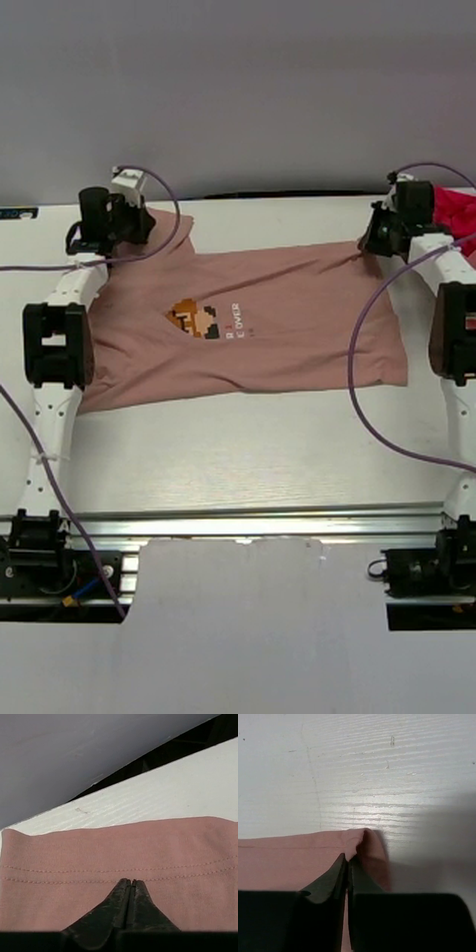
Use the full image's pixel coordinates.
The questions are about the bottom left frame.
Q: tool tip to the stitched sleeve hem at pixel 133,848, distance please
Give it in inches. Reply in plain English.
A: Straight-line range from the fingertips to the stitched sleeve hem at pixel 133,848: 0.9 inches.
